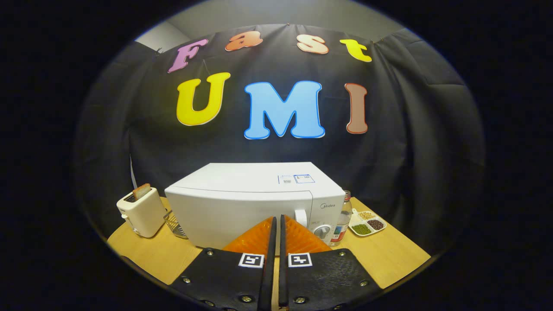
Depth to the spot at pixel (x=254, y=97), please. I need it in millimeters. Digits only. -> 572
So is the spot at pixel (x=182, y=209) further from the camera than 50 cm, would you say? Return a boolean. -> False
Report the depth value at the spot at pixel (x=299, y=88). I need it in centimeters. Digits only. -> 56.1
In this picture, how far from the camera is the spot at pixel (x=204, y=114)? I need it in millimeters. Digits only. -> 580
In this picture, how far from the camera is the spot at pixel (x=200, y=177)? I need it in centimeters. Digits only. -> 34.4
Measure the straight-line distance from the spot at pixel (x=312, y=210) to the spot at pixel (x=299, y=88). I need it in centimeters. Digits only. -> 57.3
